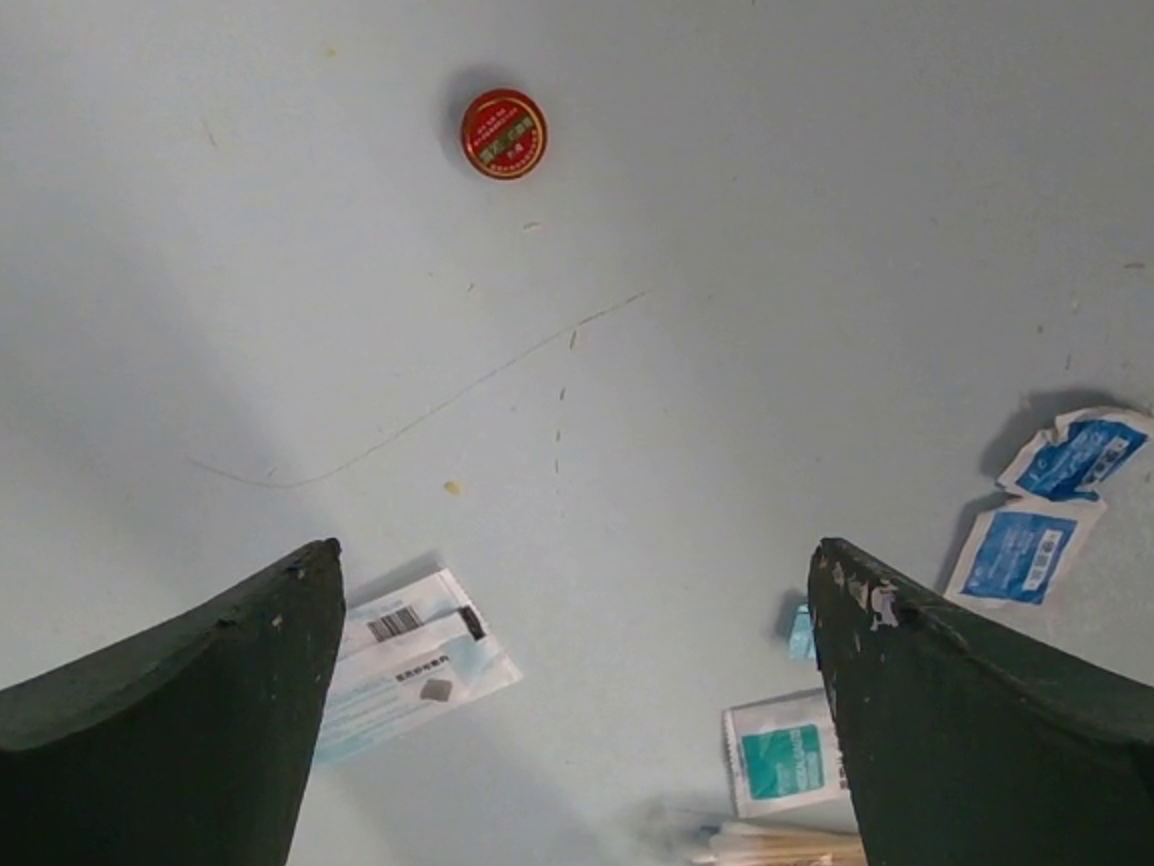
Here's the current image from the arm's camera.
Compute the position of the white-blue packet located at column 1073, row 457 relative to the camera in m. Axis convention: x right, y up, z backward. (0.179, -0.003, -0.312)
